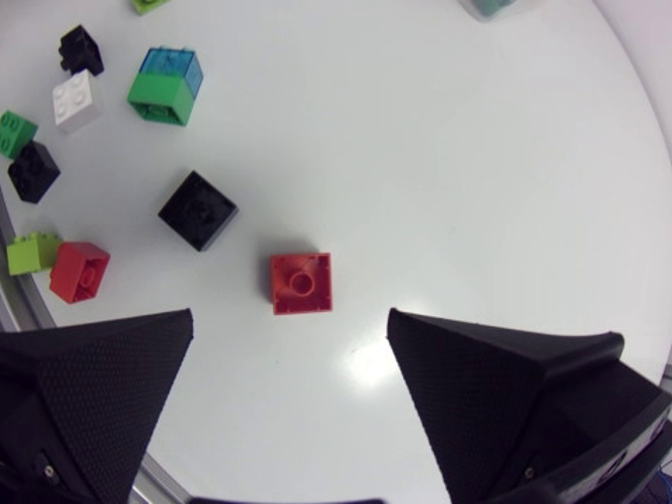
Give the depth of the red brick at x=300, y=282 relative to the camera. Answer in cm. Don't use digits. seventeen centimetres
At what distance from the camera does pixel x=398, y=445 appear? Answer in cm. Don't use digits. twenty-one centimetres
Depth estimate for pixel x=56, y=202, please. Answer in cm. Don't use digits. fifteen centimetres
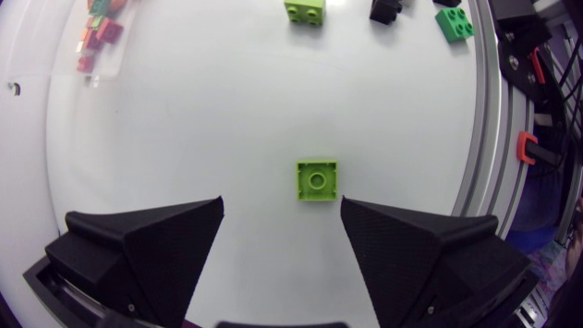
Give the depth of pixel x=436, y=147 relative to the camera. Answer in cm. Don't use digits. sixteen centimetres
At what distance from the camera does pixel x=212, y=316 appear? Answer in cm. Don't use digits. twenty-four centimetres
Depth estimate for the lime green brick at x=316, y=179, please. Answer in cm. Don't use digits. seventeen centimetres
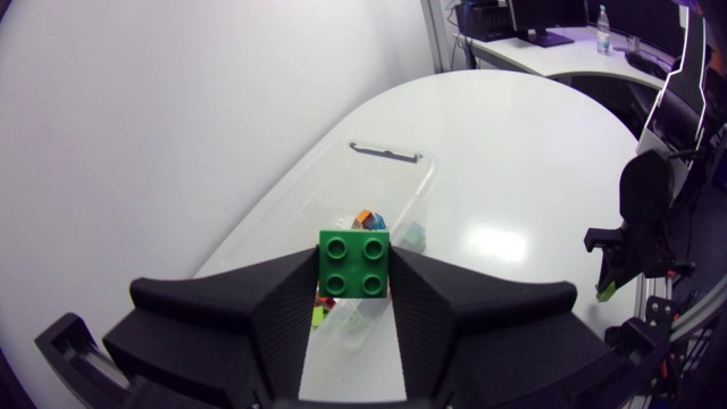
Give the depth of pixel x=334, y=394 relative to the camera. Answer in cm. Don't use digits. twenty-nine centimetres
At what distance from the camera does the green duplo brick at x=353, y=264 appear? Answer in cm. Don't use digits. ten centimetres
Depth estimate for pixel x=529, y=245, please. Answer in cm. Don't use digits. thirty-five centimetres
